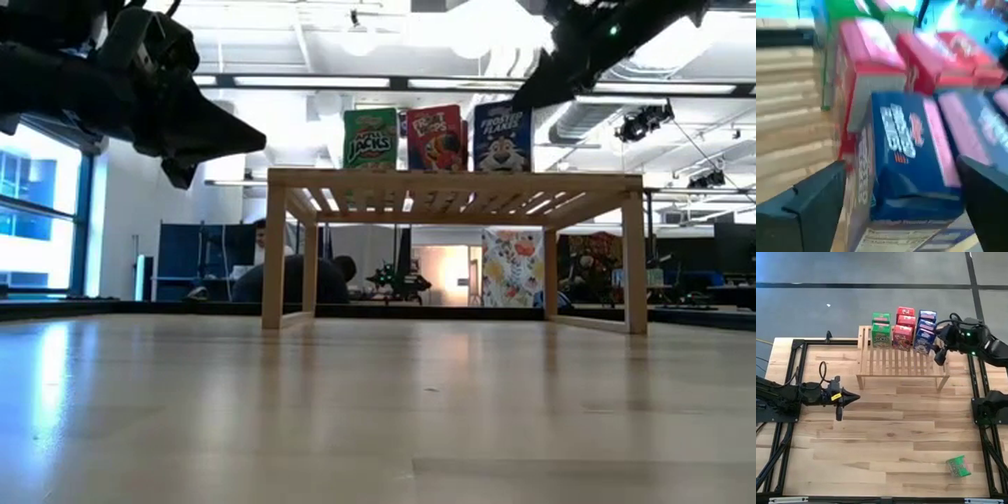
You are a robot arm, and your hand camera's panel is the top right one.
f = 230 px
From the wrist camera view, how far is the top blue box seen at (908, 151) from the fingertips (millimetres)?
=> The top blue box seen at (908, 151) sits 8 mm from the gripper's fingertips.
